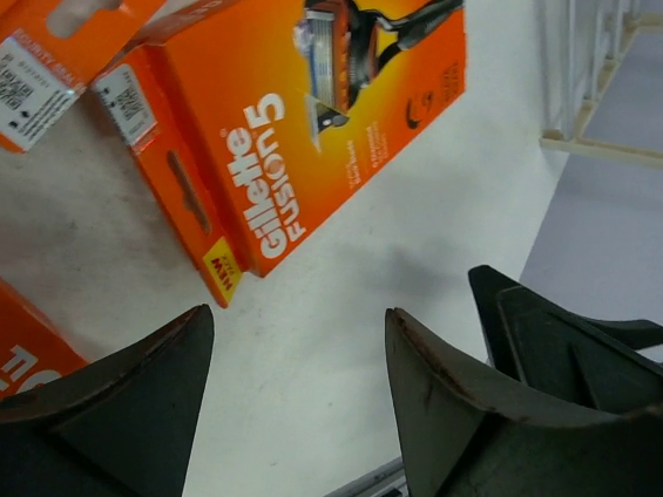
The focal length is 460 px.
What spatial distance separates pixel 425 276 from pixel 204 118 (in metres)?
0.272

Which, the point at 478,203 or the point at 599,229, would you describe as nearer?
the point at 478,203

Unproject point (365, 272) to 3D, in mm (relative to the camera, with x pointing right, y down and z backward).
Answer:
(22, 16, -307)

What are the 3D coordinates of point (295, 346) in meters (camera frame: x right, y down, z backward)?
(-0.022, 0.058, -0.272)

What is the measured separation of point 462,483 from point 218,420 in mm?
196

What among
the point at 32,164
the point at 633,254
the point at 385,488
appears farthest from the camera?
the point at 633,254

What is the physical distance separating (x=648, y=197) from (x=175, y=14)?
25.59 inches

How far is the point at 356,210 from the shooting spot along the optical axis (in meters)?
0.275

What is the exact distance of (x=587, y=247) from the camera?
63.9 centimetres

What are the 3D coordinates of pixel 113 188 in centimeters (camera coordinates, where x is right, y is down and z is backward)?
(-7.5, -2.1, -15.7)

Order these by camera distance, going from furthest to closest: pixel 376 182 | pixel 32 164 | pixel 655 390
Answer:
pixel 376 182
pixel 655 390
pixel 32 164

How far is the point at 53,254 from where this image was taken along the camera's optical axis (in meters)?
0.148

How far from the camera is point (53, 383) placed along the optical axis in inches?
3.22

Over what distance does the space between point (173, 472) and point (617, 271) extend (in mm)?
657

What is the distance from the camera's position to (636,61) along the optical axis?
633 millimetres

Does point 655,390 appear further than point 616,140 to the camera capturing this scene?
No

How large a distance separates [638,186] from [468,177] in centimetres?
36.9

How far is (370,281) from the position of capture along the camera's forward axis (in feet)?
1.036

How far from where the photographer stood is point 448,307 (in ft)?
1.478

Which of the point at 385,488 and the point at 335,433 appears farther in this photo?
the point at 385,488

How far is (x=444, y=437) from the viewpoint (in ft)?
0.264

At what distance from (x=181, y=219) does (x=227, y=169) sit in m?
0.024

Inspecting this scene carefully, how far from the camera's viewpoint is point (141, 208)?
0.167 meters
